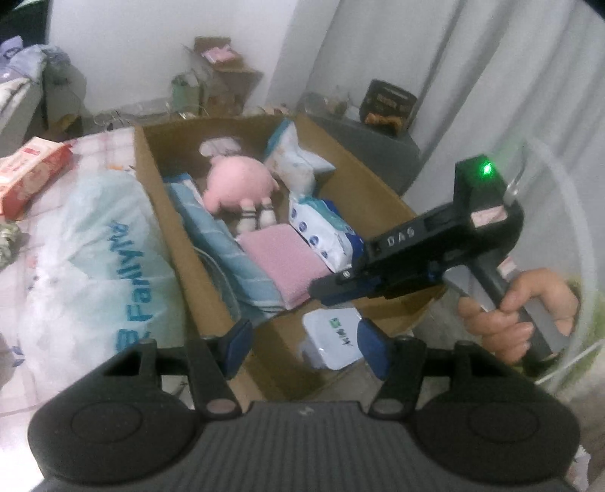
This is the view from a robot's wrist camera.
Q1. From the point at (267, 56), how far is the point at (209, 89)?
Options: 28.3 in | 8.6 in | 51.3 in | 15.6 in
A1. 15.6 in

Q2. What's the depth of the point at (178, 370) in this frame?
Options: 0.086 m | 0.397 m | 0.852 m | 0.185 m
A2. 0.086 m

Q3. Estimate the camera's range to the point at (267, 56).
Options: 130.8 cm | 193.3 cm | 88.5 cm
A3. 130.8 cm

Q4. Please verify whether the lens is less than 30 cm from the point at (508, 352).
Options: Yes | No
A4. Yes

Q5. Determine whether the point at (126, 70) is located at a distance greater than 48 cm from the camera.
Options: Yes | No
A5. Yes

